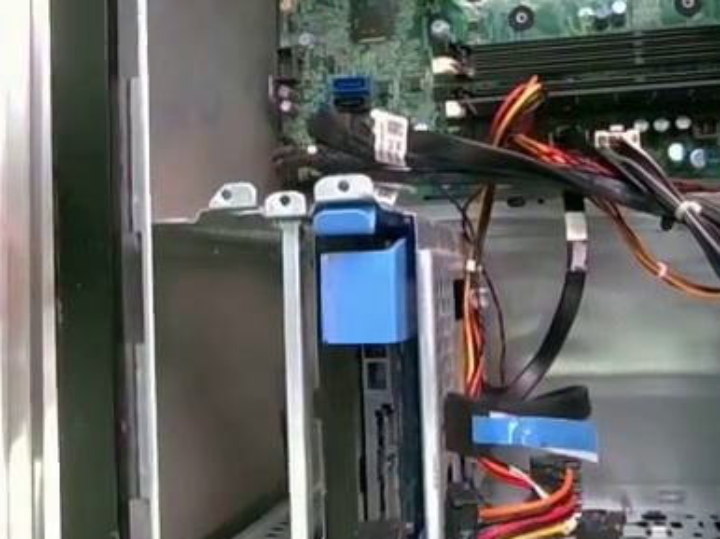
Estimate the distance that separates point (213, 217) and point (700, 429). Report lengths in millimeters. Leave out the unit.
243
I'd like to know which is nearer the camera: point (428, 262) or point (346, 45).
point (428, 262)
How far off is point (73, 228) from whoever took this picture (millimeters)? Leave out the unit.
221
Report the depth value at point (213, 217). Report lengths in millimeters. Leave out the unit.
239
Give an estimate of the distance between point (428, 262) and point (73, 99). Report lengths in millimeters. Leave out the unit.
113
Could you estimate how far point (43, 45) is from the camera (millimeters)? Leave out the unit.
436
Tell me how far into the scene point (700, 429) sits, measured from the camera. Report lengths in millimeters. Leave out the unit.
332
